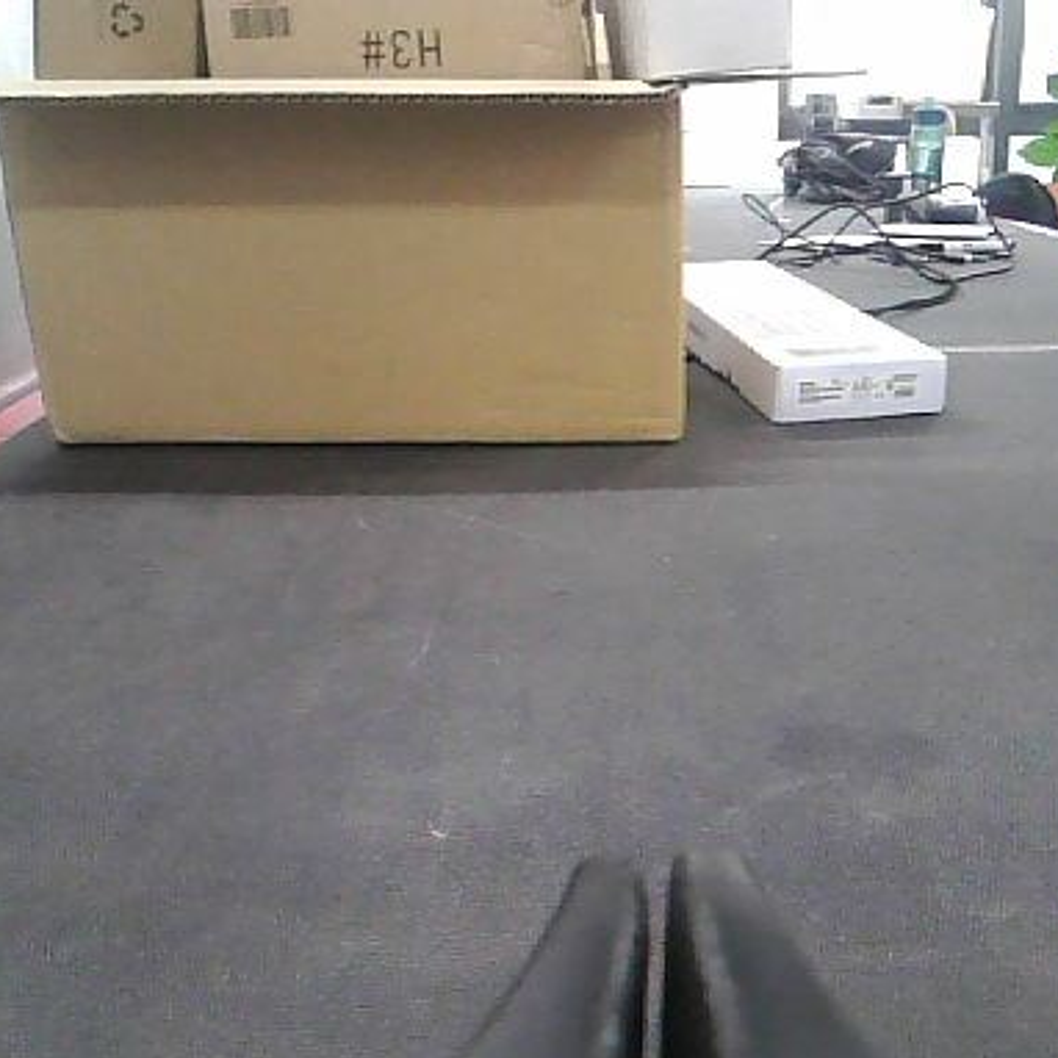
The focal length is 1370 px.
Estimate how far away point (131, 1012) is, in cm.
39.3
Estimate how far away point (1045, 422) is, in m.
1.036
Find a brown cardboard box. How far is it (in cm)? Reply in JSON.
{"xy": [350, 264], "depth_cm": 92.4}
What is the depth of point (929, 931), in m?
0.426
